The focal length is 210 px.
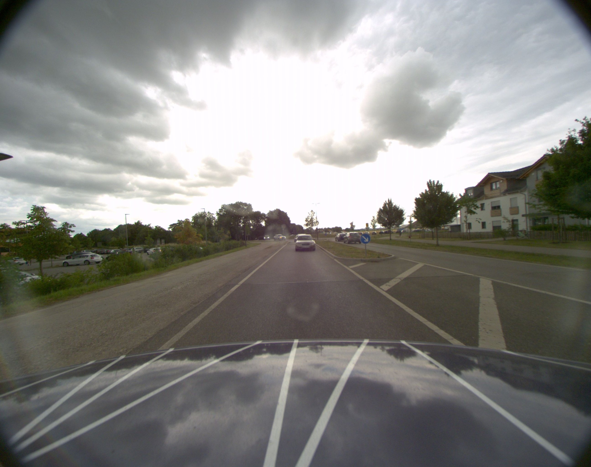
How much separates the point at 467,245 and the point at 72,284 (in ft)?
101

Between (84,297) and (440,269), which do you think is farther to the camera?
(440,269)

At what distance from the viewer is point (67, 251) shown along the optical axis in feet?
35.3

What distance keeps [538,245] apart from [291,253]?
69.3 feet

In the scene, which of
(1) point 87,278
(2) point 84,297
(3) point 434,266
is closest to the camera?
(2) point 84,297

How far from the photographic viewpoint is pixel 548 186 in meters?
10.6

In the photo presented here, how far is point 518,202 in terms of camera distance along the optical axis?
89.0ft

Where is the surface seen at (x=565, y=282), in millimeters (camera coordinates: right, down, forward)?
(7847, 1372, 6066)

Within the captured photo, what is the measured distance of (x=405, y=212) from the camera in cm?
3275

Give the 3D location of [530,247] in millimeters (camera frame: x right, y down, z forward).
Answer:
(19583, 964, 17370)

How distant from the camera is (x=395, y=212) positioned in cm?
3198

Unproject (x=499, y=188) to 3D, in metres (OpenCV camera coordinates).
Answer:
(28.85, -6.71, 29.52)

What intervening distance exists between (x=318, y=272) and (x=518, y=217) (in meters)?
34.0

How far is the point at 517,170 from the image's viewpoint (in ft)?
104

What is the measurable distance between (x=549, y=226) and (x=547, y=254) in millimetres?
11217

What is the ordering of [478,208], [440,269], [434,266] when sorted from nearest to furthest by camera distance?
1. [440,269]
2. [434,266]
3. [478,208]

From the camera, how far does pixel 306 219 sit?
6854cm

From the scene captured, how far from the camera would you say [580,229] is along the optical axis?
18.4 metres

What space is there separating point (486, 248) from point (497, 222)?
17.6 meters

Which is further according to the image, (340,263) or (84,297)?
(340,263)

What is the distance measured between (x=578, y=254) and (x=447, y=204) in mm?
8720

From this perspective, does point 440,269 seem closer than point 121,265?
Yes

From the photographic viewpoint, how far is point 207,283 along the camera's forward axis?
7948 millimetres
